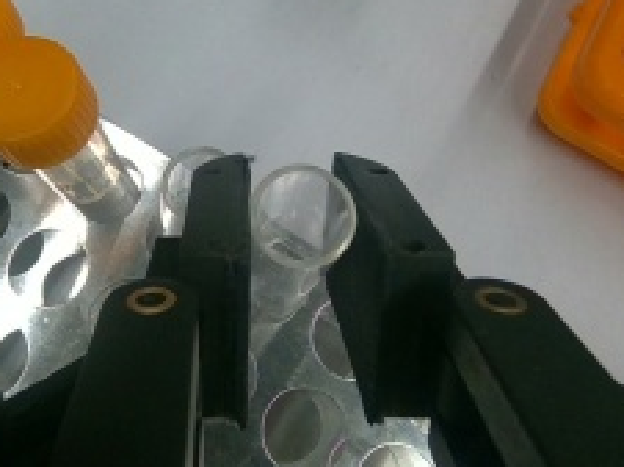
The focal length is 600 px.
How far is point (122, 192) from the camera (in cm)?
13.9
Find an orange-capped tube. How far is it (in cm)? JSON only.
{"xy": [28, 95], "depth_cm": 9.8}
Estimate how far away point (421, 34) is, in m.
0.255
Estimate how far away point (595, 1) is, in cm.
23.0
